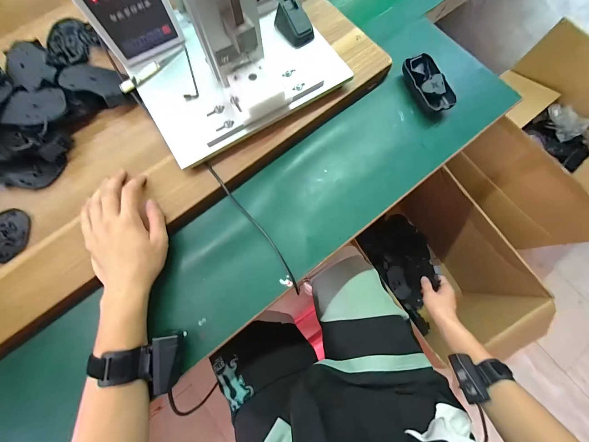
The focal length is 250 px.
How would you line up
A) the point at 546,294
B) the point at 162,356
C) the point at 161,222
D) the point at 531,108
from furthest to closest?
the point at 531,108 → the point at 546,294 → the point at 161,222 → the point at 162,356

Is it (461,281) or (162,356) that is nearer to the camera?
(162,356)

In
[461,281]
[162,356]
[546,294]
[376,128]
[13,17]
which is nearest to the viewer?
[162,356]

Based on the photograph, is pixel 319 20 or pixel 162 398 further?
pixel 162 398

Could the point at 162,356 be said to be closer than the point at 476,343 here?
Yes

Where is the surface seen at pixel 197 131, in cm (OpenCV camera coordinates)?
(-14.1, -13.0, 37.1)

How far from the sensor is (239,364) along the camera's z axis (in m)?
0.478

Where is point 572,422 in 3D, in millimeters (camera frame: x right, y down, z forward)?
(1117, 807, 1020)

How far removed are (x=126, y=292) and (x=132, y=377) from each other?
10.2cm

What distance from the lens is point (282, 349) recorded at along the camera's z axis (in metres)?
0.531

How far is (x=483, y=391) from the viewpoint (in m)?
0.404

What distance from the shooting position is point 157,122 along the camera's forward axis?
1.252 ft

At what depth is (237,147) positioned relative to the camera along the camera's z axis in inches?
15.70

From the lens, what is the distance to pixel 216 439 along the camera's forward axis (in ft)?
3.221

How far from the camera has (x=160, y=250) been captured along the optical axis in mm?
352

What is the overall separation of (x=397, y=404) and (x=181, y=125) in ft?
1.808

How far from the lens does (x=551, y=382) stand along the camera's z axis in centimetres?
105.5

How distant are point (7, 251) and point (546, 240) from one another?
119.5 centimetres

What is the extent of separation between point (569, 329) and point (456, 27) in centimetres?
134.1

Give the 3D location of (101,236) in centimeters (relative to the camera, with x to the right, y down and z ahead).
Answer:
(-25.1, 2.0, 33.0)

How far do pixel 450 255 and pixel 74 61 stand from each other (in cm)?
125.3

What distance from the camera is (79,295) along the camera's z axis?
1.232 ft

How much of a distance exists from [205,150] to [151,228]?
5.23 inches
